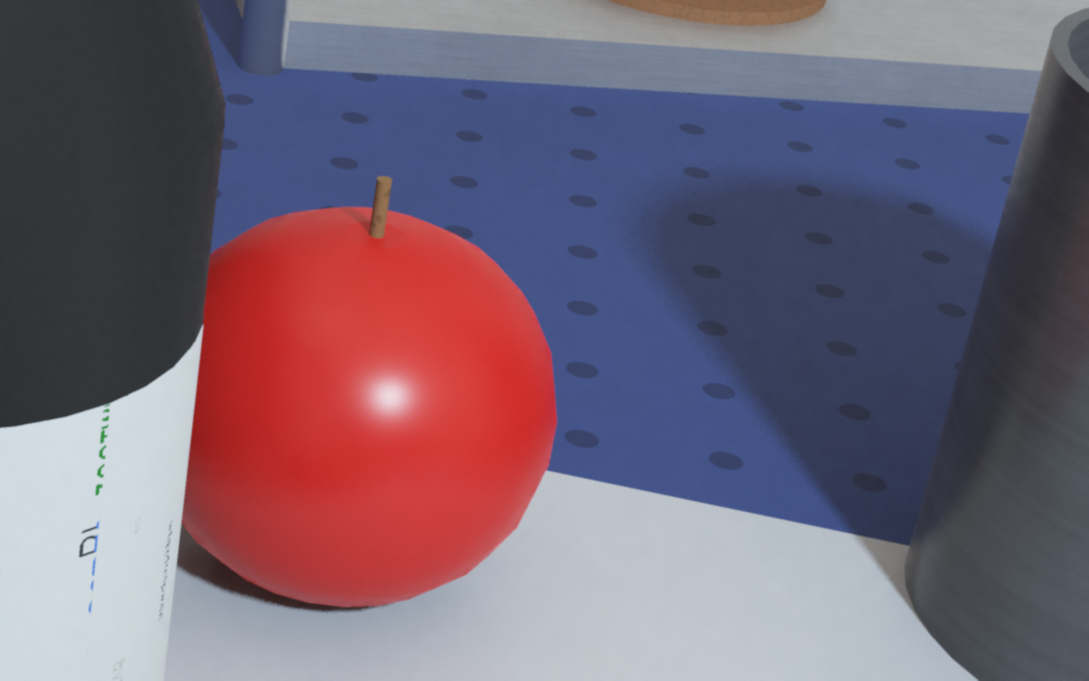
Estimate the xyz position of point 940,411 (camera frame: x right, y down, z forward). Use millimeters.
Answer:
(86, 15, 515)

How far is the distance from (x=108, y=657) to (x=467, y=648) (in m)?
0.162

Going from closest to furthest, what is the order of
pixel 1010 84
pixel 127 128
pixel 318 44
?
1. pixel 127 128
2. pixel 318 44
3. pixel 1010 84

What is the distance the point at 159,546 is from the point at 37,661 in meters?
0.019

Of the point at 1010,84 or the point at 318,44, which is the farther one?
the point at 1010,84

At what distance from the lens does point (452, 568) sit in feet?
1.291

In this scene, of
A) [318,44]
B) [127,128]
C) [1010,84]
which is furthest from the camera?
[1010,84]

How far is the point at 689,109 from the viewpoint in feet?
2.137

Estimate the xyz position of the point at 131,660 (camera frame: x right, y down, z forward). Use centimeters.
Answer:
(-4.4, 3.4, 25.4)

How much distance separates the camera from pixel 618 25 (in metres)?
0.661

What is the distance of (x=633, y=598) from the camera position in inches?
16.88

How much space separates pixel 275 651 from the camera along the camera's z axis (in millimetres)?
396

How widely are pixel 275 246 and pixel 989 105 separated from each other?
0.350 meters

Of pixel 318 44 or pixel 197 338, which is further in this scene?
pixel 318 44

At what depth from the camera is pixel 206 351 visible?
0.382m

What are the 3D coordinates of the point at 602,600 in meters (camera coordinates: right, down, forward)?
(0.010, 0.047, 0.427)

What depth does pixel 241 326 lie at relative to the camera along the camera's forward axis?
1.246 ft

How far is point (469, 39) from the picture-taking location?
0.638 m

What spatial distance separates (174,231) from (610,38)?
16.93 inches

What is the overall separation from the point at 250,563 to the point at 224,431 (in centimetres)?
2.5

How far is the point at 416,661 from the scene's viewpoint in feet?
1.314
